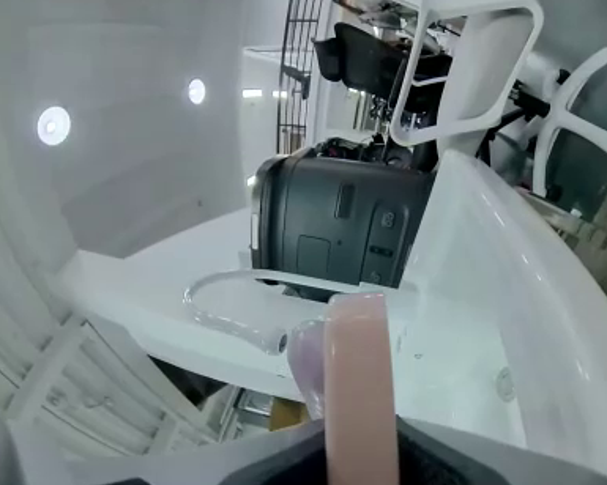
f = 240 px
1. how far away is point (426, 232) from the camera in this shot
[1] 23.8cm
[2] 37.1cm
[2] 37.1cm
2. Given the dish at (361, 408) and point (346, 251), return the one farther from the camera.
[1] the dish at (361, 408)
[2] point (346, 251)
[2] point (346, 251)
3. In terms of depth, which comes first from the camera: point (297, 276) or point (260, 255)?
[1] point (260, 255)
[2] point (297, 276)
[2] point (297, 276)
4. If I drew a straight line from point (174, 402) to the dish at (361, 408), how long would it be?
[1] 207.3cm
[2] 304.4cm
[2] 304.4cm
5. Where along the depth axis is point (174, 402), counting from the camera?
[1] 377.6cm
[2] 220.3cm
[3] 128.6cm
[4] 647.1cm
[2] 220.3cm
6. Depth estimate for point (227, 153), please.
[1] 1041.0cm
[2] 607.7cm
[2] 607.7cm
7. Is point (207, 364) out past 96cm from the camera?
[1] Yes
[2] No
[1] Yes
8. Estimate the distance that separates point (426, 232) and point (346, 251).
[1] 261.1cm
[2] 50.7cm
[3] 151.2cm
[4] 87.5cm
[2] 50.7cm
